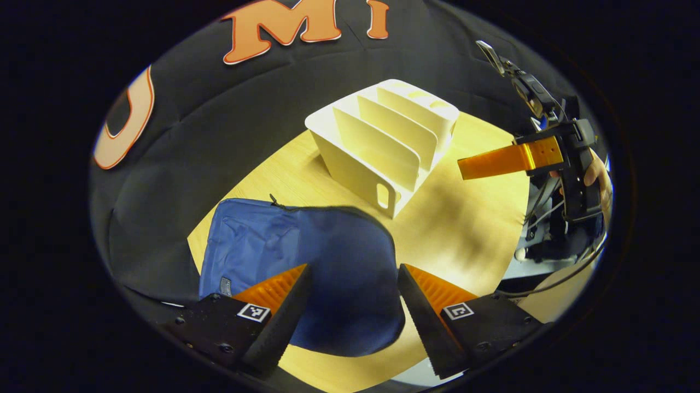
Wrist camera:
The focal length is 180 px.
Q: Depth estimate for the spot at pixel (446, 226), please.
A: 0.345 m
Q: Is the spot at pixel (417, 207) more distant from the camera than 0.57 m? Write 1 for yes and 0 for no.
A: 0
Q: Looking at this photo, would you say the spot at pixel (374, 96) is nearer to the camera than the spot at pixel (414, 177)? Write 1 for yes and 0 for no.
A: 0
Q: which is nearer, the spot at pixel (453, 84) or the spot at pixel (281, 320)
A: The spot at pixel (281, 320)
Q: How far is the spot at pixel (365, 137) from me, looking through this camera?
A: 0.366 m
